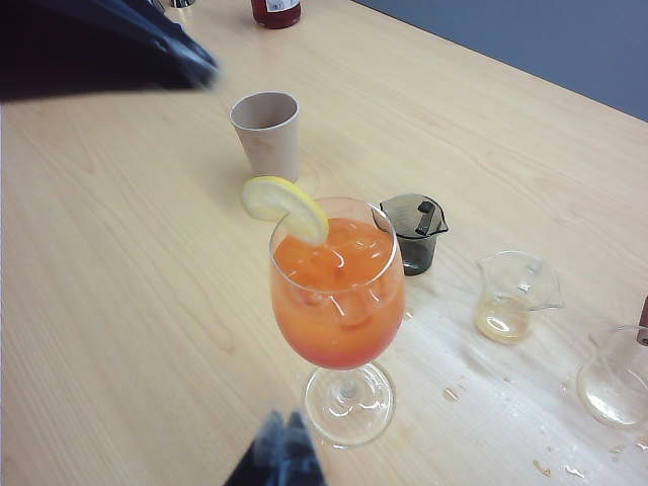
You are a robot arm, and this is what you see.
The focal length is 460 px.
Input: I'd like the distance from the camera to the slice at (x=286, y=207). I need it in cm.
Output: 23.5 cm
Input: How long would a straight line from the spot at pixel (x=61, y=216) to the spot at pixel (x=83, y=281) be? I need it in cm.
Output: 11.8 cm
Input: Distance between the goblet at (x=339, y=293) and the slice at (x=286, y=207) please
I need it in cm.
Output: 5.2 cm
Input: What's the distance from my viewpoint to the spot at pixel (x=512, y=294)? I need it in cm.
Output: 43.7 cm
Input: Depth estimate for the goblet at (x=339, y=293), please. I need it in cm.
Output: 22.1 cm
Input: i need the depth for the spot at pixel (x=575, y=241)
I need it in cm.
Output: 47.5 cm
